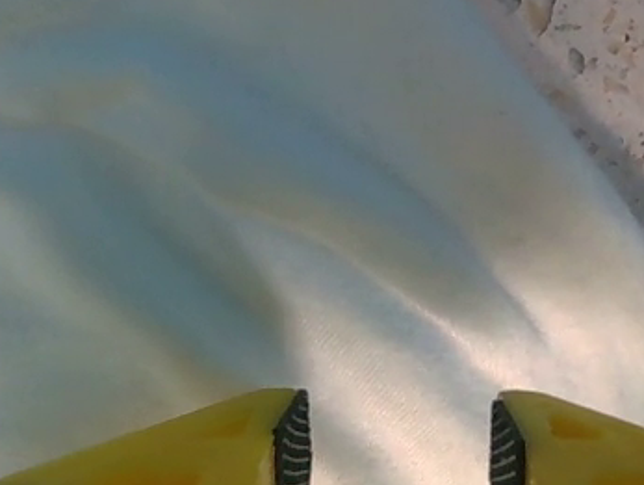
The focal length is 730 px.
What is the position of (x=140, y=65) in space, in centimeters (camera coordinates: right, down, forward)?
(-2.1, -2.1, 8.5)

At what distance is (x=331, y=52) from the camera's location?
0.090m

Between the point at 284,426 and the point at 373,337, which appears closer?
the point at 284,426

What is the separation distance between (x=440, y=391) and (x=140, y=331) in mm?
47

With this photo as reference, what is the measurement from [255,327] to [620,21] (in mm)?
68

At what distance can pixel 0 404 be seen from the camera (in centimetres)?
9.9

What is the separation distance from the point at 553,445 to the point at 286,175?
0.046 m

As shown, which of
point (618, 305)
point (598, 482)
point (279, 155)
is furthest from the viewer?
point (618, 305)

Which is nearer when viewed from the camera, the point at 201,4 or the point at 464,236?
the point at 201,4

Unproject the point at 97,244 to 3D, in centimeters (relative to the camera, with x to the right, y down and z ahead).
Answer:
(-2.8, 0.0, 9.3)

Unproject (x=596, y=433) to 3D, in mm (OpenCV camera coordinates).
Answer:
(29, 20, 76)

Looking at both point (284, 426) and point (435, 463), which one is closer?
point (284, 426)

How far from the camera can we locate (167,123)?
0.292 ft

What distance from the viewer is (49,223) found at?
0.091m

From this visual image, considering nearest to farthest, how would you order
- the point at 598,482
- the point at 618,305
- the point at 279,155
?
the point at 598,482 → the point at 279,155 → the point at 618,305

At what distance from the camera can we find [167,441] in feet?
0.257

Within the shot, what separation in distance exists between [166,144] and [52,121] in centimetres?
1.3

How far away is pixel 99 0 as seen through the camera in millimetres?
82

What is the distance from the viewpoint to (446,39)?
3.66 inches

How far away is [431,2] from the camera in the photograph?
91 millimetres

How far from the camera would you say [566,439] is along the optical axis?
2.96 inches

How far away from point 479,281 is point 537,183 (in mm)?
17
